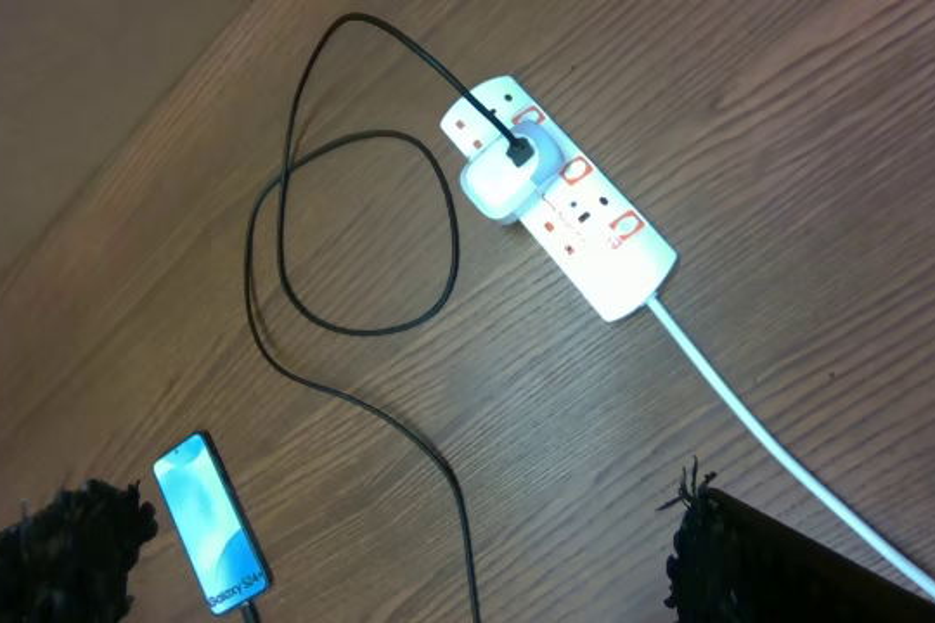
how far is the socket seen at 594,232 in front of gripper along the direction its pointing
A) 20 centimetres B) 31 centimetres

B

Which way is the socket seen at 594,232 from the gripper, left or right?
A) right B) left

A

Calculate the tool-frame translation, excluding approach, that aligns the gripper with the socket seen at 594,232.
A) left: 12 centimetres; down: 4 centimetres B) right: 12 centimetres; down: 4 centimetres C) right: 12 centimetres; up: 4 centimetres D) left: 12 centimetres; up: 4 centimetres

B

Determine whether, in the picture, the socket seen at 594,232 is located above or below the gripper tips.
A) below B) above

B

